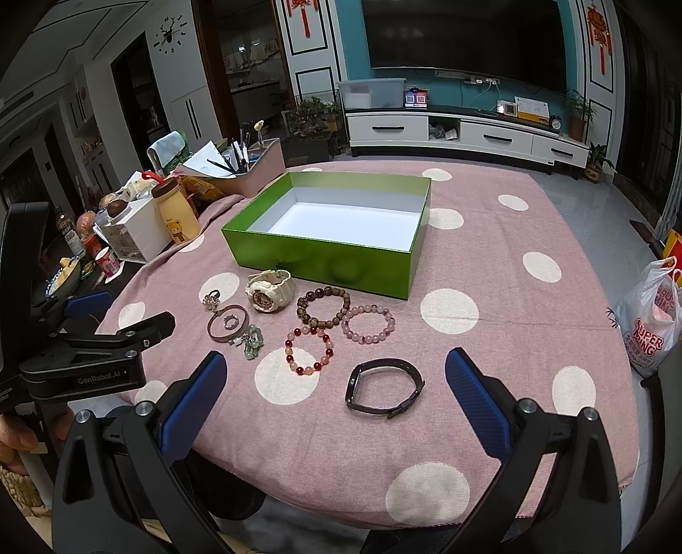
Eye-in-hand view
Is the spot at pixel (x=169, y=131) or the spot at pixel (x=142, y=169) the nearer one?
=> the spot at pixel (x=169, y=131)
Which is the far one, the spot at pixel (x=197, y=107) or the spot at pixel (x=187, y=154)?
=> the spot at pixel (x=197, y=107)
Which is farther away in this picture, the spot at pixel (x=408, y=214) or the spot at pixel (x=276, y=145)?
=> the spot at pixel (x=276, y=145)
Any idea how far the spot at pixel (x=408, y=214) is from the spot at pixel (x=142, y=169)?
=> 410.3 cm
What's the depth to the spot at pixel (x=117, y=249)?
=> 49.4 cm
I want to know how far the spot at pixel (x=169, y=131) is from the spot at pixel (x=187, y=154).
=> 271.0 cm
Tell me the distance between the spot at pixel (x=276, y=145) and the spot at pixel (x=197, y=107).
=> 248.8 cm
